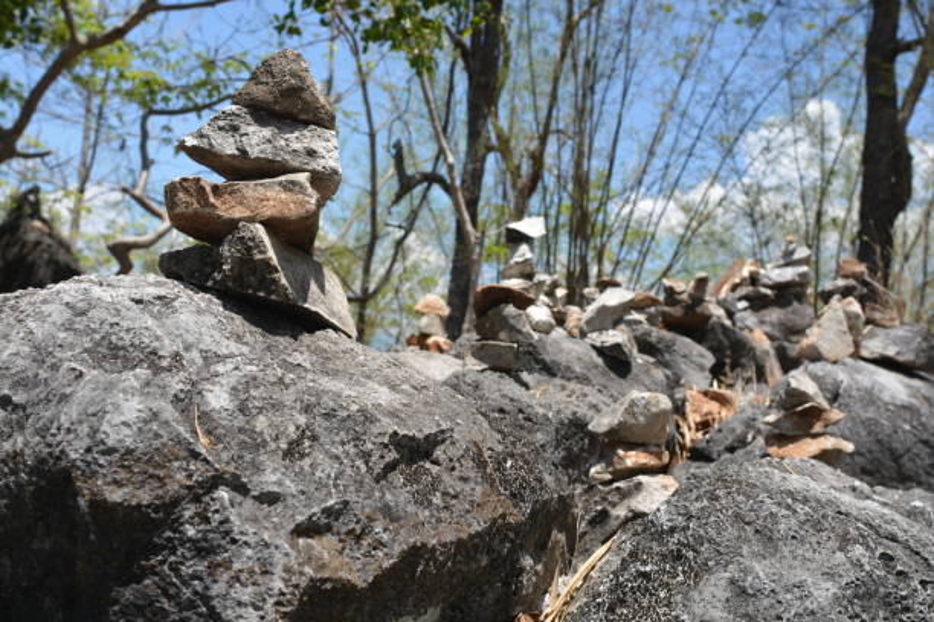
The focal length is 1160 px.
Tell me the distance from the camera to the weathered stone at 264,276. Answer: 1.023 m
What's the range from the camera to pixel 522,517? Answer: 1.029 m
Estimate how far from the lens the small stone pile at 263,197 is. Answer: 1.058 m
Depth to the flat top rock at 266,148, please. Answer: 1.106 m
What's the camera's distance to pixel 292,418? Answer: 0.944 m
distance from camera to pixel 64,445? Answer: 0.850 m
